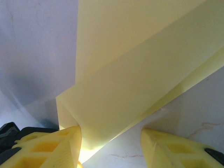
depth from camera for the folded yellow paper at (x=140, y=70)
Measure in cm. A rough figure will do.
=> Around 7 cm.
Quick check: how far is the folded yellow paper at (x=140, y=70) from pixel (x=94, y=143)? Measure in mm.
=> Somewhere around 76 mm.
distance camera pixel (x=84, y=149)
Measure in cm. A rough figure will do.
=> Close to 12 cm.
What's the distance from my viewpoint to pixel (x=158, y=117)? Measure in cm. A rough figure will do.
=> Estimated at 8 cm.
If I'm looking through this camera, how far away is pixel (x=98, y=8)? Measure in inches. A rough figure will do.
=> The camera is 3 in from pixel (x=98, y=8).
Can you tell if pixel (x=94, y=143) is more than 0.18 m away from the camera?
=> nope
